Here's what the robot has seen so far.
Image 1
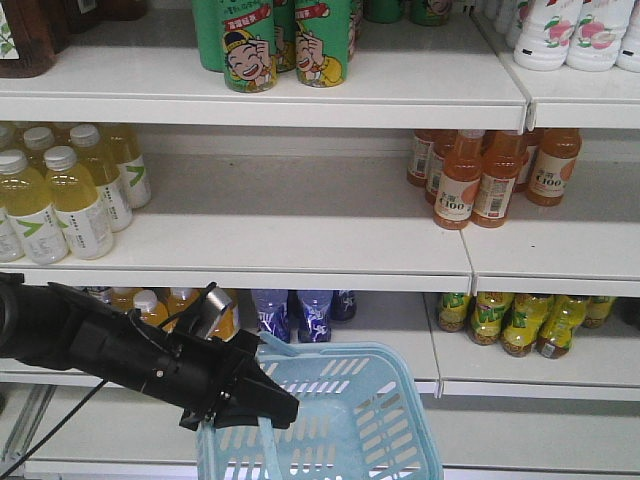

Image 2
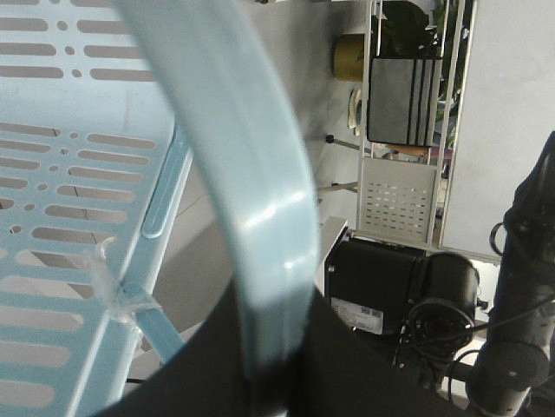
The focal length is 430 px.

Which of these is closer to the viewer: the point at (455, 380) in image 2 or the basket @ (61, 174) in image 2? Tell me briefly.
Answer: It's the basket @ (61, 174) in image 2.
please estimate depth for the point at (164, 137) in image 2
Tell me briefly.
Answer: Depth: 31.2 cm.
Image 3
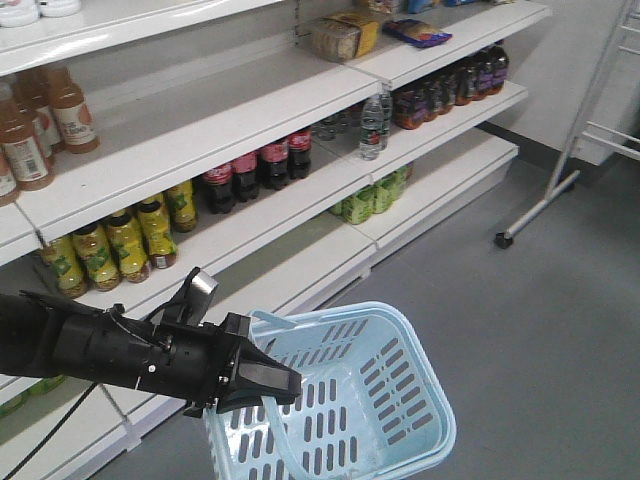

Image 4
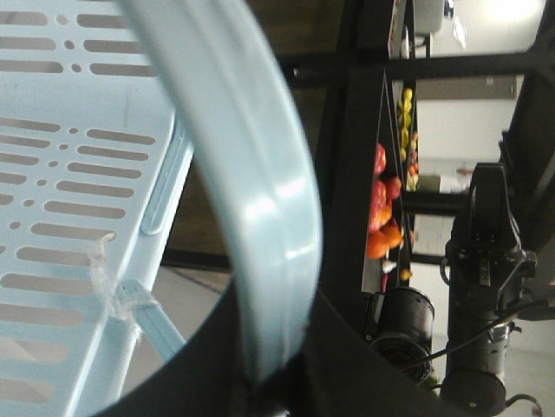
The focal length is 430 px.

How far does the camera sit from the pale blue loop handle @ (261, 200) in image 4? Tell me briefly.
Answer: Maybe 6.6 cm.
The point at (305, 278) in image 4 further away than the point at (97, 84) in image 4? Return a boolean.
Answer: False
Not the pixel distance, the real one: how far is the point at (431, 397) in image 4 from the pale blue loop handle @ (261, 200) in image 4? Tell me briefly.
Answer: About 3.8 cm.
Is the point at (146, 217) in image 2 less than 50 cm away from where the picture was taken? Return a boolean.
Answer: True
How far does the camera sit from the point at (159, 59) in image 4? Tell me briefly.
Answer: It's 6.0 cm away.
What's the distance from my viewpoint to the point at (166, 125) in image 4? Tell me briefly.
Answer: Around 30.7 cm.
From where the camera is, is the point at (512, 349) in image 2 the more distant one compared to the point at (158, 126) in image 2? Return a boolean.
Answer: True
